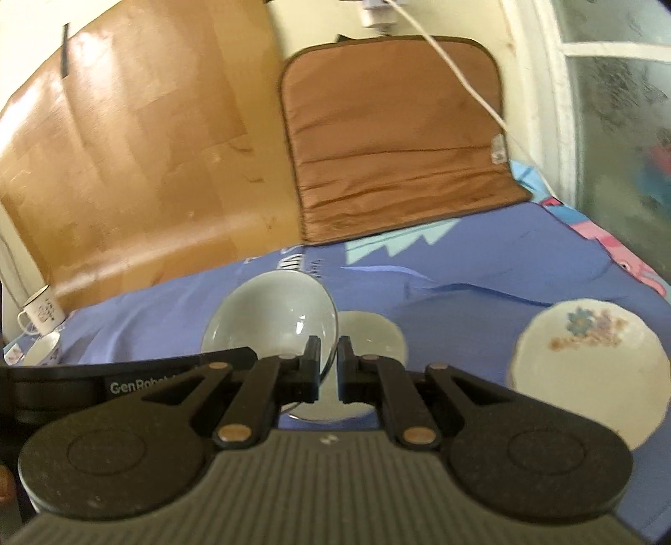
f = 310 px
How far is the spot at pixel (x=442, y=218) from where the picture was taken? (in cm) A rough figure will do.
Roughly 41cm from the viewpoint.

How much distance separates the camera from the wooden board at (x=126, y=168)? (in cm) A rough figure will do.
It's 47cm away.

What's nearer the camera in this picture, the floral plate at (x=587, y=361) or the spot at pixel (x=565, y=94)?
The floral plate at (x=587, y=361), by the look of it.

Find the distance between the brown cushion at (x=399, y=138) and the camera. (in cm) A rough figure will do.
Somewhere near 45cm.

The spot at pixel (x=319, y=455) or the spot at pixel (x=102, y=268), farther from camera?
The spot at pixel (x=102, y=268) is deeper.

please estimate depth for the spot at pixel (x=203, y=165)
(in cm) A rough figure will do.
Roughly 48cm from the viewpoint.

